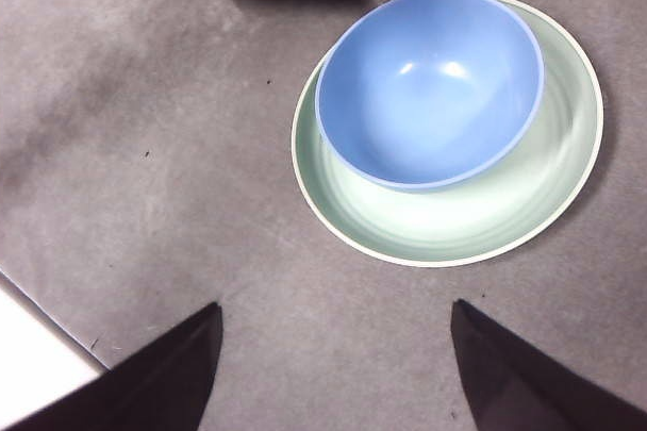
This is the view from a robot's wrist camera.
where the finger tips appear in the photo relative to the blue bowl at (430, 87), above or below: below
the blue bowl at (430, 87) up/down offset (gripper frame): up: 2.3 cm
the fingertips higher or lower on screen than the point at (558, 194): lower
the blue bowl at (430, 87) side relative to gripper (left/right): right
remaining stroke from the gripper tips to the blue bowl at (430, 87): 25.1 cm
